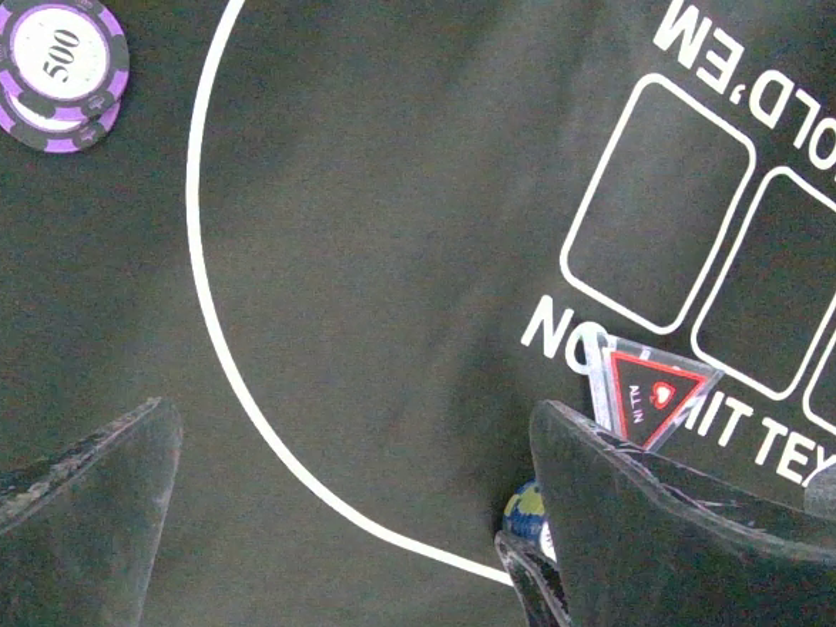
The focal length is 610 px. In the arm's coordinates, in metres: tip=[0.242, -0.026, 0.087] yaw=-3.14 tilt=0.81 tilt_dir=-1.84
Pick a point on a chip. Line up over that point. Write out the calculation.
Chip: at (59, 43)
Where the gripper would land: (292, 367)
Gap right in the picture ≈ -0.073 m
Gap up in the picture ≈ 0.105 m
Picture right, in the arm's axes = (cos(yaw), sin(yaw)) = (cos(-3.14), sin(-3.14)) = (-1.000, -0.002)
Picture up, in the arm's axes = (-sin(yaw), cos(yaw)) = (0.002, -1.000)
Move = gap right · picture right + gap up · picture up = -0.073 · (-1.000, -0.002) + 0.105 · (0.002, -1.000) = (0.073, -0.105) m
Target = tip + move = (0.242, -0.026) + (0.073, -0.105) = (0.315, -0.131) m
Length of the move = √(0.073² + (-0.105)²) = 0.128 m
Lined up already (within 0.02 m)? 0.128 ≥ 0.02, so no
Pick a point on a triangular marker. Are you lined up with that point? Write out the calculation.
Triangular marker: at (650, 384)
Where the gripper would land: (292, 367)
Gap right in the picture ≈ 0.151 m
Gap up in the picture ≈ -0.013 m
Picture right, in the arm's axes = (cos(yaw), sin(yaw)) = (cos(-3.14), sin(-3.14)) = (-1.000, -0.002)
Picture up, in the arm's axes = (-sin(yaw), cos(yaw)) = (0.002, -1.000)
Move = gap right · picture right + gap up · picture up = 0.151 · (-1.000, -0.002) + (-0.013) · (0.002, -1.000) = (-0.151, 0.013) m
Target = tip + move = (0.242, -0.026) + (-0.151, 0.013) = (0.091, -0.013) m
Length of the move = √((-0.151)² + 0.013²) = 0.152 m
Lined up (within 0.02 m)? 0.152 ≥ 0.02, so no
